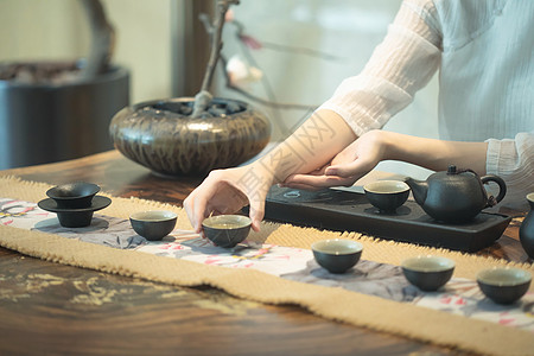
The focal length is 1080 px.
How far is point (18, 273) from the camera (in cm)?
138.9
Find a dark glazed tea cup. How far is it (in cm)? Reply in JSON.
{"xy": [337, 254], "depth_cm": 132.9}
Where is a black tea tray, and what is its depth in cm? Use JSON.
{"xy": [379, 222], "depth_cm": 149.5}
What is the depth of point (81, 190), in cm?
156.8
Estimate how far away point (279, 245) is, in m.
1.469
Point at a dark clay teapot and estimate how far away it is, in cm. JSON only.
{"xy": [455, 195], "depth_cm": 145.0}
